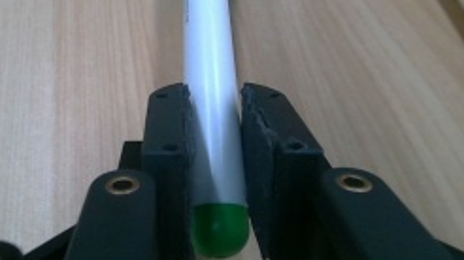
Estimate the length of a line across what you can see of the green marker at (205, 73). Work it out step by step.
Actual size ≈ 1.3 cm
Edges: (185, 74), (234, 72)
Apparent size = √((234 - 185)² + (74 - 72)²) = 49 px
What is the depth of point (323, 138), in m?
0.127
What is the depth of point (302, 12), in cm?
15.5
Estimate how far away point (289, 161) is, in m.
0.071
